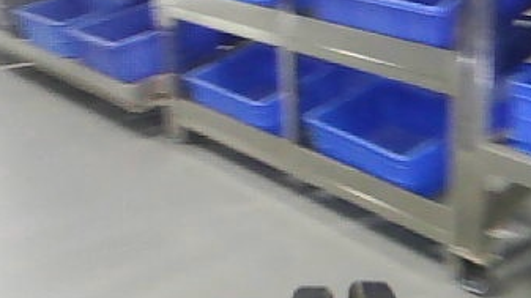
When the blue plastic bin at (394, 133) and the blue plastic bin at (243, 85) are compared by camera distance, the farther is the blue plastic bin at (243, 85).
